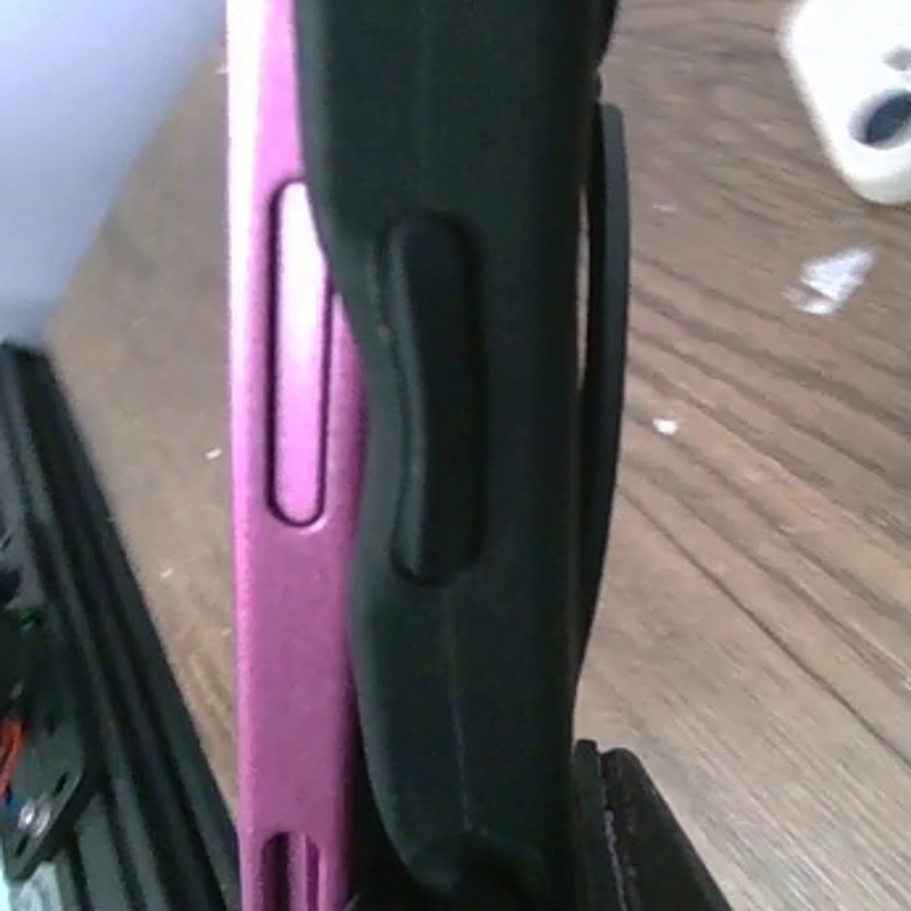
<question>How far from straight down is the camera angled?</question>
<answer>About 51 deg.</answer>
